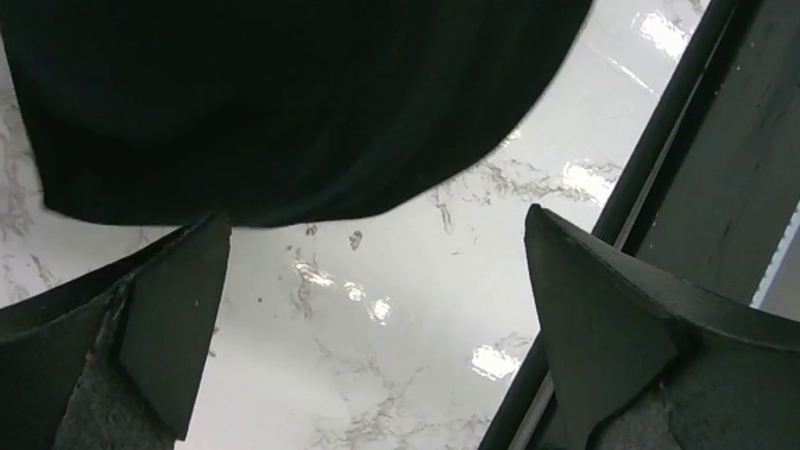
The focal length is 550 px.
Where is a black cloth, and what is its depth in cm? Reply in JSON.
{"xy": [275, 20], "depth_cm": 24.6}
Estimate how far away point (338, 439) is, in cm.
30.7
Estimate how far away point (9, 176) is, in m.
0.241
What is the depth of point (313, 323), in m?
0.294
